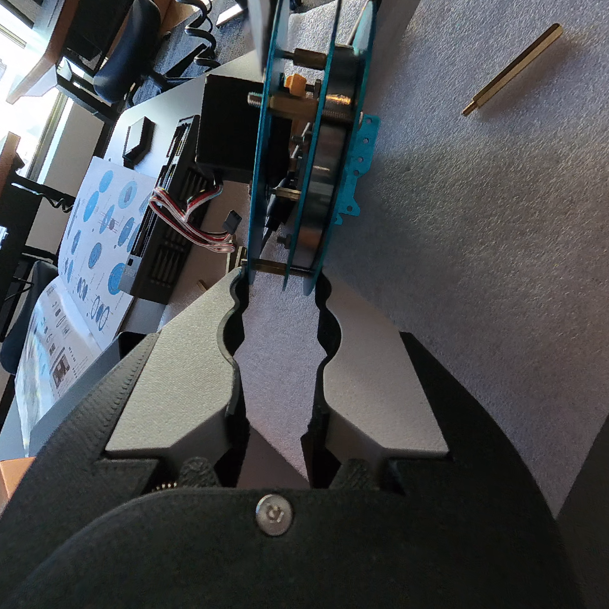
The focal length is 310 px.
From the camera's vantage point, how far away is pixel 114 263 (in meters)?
0.368

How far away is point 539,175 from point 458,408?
4.84 inches

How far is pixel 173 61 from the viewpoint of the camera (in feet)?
7.305

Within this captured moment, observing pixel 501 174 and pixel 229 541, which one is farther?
pixel 501 174

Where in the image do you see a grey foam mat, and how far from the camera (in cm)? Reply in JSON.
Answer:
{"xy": [495, 268], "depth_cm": 14.2}

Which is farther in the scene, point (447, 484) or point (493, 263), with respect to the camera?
point (493, 263)

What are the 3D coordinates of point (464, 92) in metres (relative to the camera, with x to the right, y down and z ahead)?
(0.083, -0.112, 0.168)

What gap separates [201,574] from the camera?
4.4 centimetres

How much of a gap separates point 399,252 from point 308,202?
0.076 m

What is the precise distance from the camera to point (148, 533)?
0.047 meters

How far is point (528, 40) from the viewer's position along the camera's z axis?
0.510ft

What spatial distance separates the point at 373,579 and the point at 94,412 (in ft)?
0.210

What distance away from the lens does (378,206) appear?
0.181m

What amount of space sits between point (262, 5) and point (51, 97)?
12.174 feet

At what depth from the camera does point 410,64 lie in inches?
7.50

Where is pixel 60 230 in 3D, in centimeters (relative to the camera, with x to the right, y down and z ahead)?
(-214.9, -65.7, 256.6)

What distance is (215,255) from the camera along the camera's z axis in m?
0.259

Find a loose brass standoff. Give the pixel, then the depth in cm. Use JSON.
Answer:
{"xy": [514, 68], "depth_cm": 15.1}

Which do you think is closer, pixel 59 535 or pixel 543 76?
pixel 59 535
